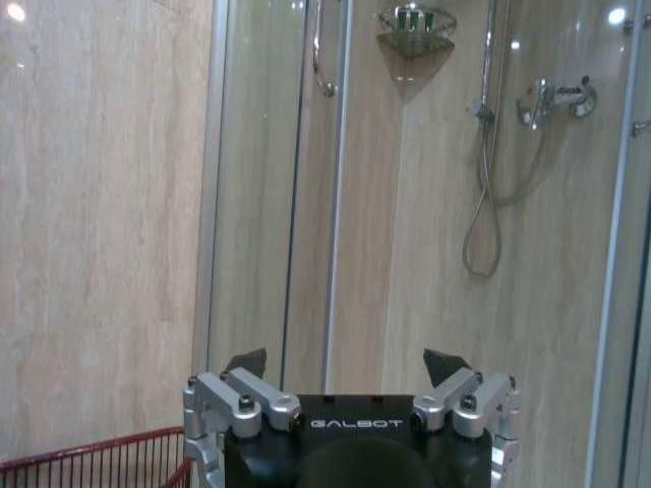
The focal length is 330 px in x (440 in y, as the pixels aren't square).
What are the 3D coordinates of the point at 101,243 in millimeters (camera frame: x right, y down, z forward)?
(-531, -11, 764)

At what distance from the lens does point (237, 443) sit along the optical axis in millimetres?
124

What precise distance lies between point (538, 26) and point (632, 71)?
591 millimetres

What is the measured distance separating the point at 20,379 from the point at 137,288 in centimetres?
25.3

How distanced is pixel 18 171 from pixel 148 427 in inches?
20.80

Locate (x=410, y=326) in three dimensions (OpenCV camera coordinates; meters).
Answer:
(0.333, 0.238, 1.371)

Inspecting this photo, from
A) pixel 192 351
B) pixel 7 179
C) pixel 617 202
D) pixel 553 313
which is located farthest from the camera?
pixel 553 313

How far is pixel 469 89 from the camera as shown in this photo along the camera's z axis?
4.046 feet

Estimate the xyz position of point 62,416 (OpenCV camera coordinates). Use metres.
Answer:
(-0.604, 0.282, 0.744)

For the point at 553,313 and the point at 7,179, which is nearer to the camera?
the point at 7,179

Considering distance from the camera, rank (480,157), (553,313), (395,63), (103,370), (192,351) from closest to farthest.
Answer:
(103,370), (192,351), (553,313), (480,157), (395,63)

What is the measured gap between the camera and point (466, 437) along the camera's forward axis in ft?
0.444

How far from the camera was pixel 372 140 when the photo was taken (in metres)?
1.338

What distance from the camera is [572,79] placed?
39.48 inches

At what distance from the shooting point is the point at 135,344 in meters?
0.827

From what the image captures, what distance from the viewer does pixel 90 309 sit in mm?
762

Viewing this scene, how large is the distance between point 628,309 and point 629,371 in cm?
8.5

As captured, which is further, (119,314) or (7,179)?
(119,314)

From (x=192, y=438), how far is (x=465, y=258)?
1206mm

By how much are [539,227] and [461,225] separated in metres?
0.256

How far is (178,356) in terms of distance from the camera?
2.936 feet

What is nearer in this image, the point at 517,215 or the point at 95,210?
the point at 95,210

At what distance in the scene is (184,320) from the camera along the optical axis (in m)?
0.898
